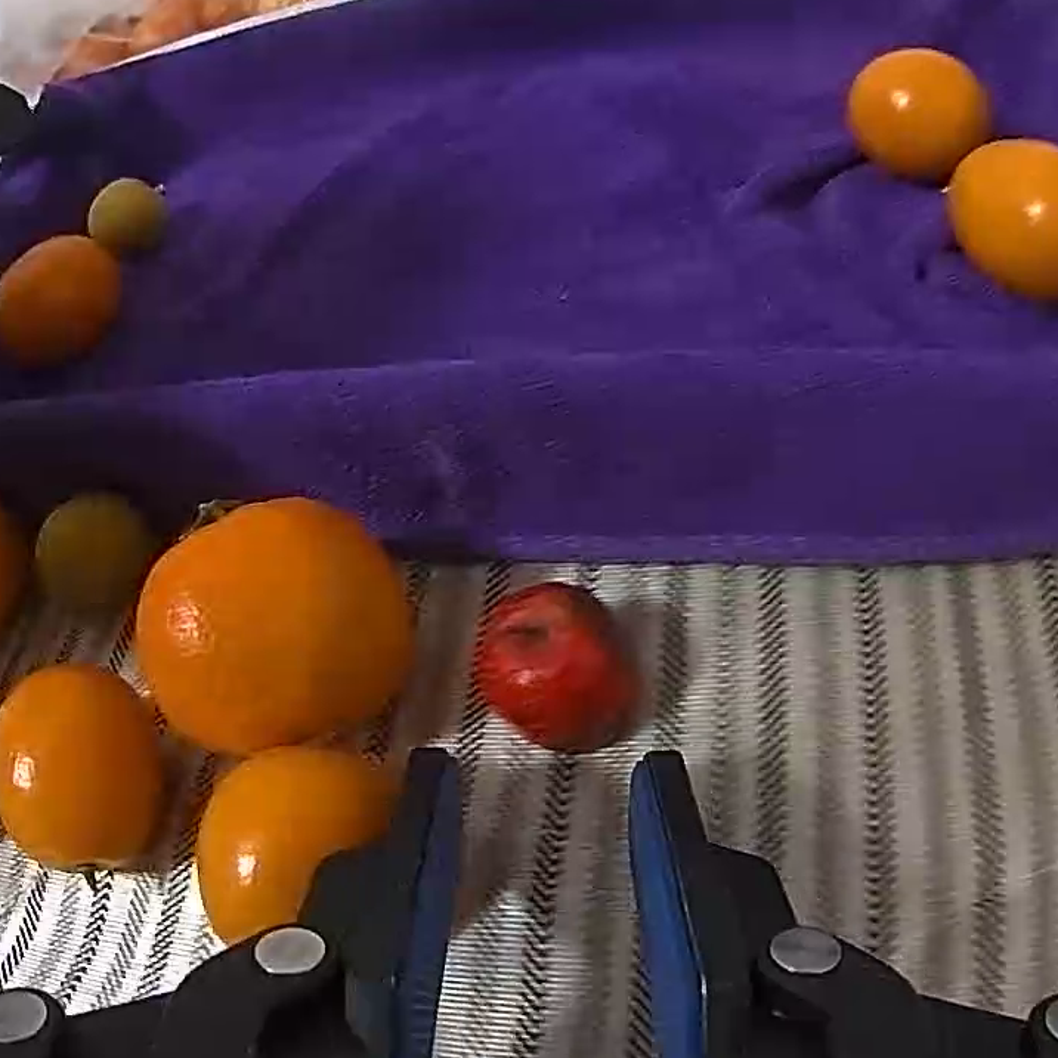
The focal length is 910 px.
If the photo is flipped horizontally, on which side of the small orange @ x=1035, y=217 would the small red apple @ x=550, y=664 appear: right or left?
right
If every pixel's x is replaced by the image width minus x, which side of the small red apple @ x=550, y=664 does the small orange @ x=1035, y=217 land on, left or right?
left
